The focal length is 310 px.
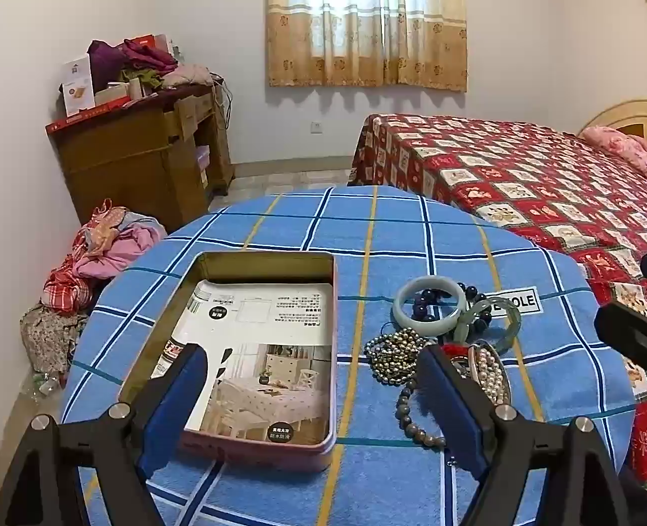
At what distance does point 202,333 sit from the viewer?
0.909 ft

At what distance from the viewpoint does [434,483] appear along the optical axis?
158 millimetres

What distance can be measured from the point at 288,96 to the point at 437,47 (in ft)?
3.866

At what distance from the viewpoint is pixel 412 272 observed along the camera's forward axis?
34.8 centimetres

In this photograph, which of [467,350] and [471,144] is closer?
[467,350]

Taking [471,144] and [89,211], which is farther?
[89,211]

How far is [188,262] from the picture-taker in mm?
364

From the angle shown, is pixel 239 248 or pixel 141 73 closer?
pixel 239 248

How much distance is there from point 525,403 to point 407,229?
276 mm

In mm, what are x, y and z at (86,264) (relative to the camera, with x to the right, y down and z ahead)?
(-884, 5, 907)

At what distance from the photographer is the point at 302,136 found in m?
2.189

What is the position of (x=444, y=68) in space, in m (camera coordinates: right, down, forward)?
(0.913, -1.442, 1.835)

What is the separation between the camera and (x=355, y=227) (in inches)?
16.65

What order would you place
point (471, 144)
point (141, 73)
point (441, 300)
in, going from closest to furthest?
1. point (441, 300)
2. point (471, 144)
3. point (141, 73)

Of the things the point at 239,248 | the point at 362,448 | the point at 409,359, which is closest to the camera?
the point at 362,448

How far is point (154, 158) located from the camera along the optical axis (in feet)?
3.409

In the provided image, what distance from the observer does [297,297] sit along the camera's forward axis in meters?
0.318

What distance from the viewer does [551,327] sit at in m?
0.251

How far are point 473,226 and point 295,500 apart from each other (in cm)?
39.7

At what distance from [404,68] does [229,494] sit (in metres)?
2.325

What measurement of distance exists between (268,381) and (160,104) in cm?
112.8

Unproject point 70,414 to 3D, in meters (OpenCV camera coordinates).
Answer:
(-0.222, 0.135, 0.178)

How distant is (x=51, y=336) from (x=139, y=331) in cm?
91.1
